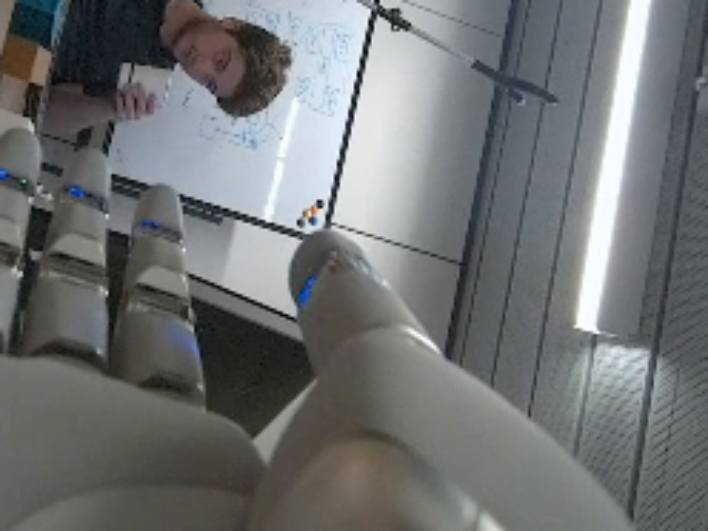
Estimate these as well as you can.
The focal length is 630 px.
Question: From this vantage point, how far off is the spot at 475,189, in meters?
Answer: approx. 2.64 meters

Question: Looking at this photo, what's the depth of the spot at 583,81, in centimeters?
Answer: approx. 228 centimeters

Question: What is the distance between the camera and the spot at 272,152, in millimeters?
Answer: approx. 2110 millimeters

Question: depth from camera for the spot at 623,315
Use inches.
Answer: approx. 70 inches

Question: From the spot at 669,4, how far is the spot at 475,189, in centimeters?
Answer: approx. 89 centimeters

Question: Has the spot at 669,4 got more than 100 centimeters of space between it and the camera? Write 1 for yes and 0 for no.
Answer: 1

